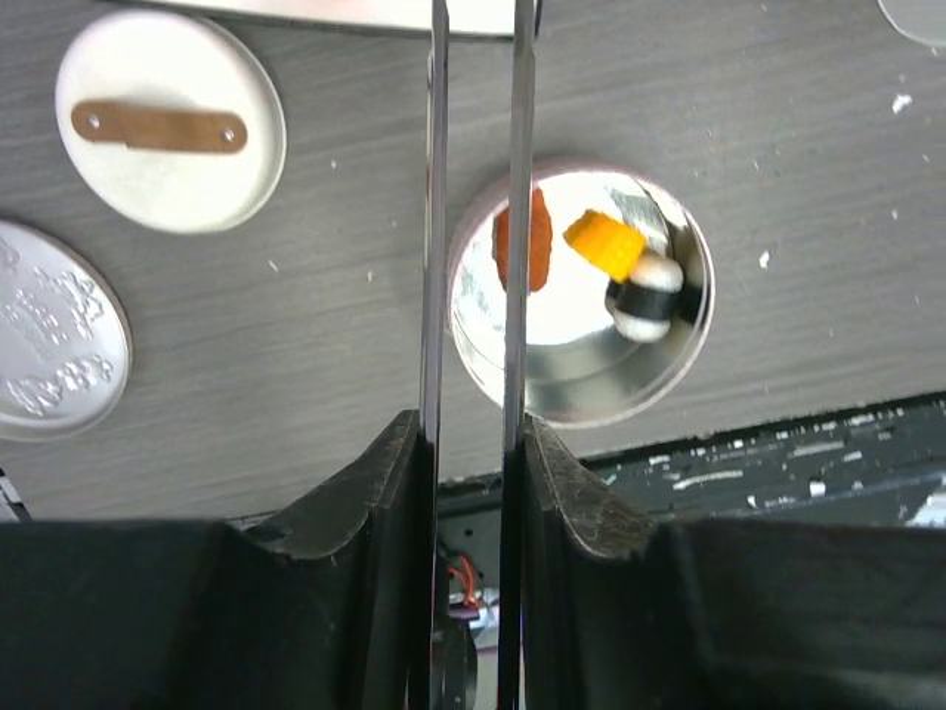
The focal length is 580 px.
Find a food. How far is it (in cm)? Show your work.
Pixel: (609, 243)
Opposite edges: (575, 224), (636, 261)
Size in the image = √((636 - 575)² + (261 - 224)²) = 71 px
True size ≈ 4.0 cm
Depth = focal length × true size / size in the image = 580 × 4.0 / 71 = 32.7 cm
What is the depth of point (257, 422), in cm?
37.8
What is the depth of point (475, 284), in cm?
34.4
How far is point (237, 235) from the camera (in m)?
0.33
